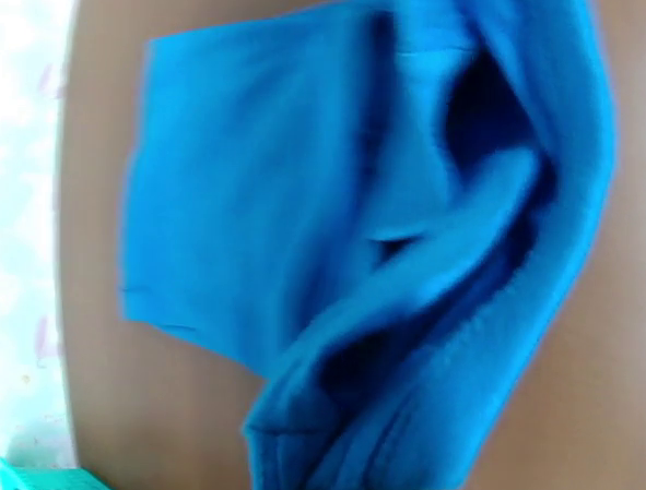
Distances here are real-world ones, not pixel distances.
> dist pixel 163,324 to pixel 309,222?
6.4in
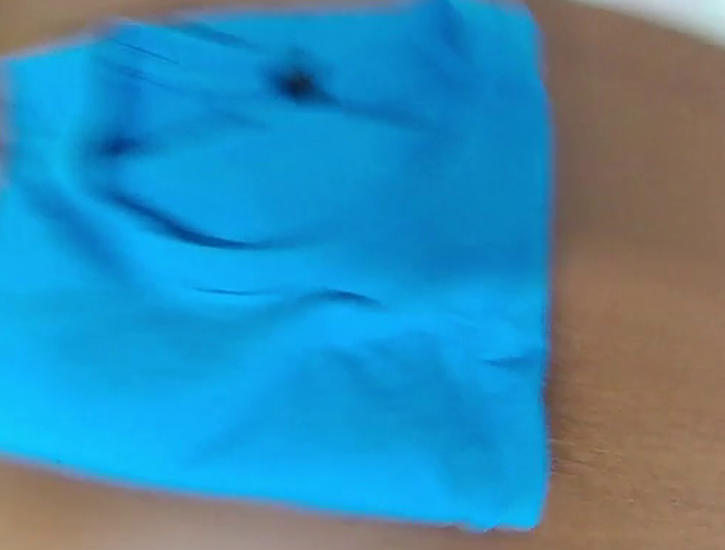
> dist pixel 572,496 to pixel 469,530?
1.6in
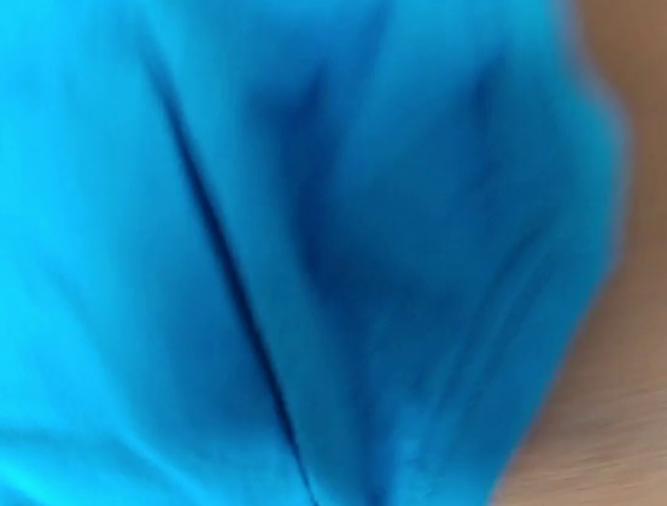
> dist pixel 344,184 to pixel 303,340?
1.4in
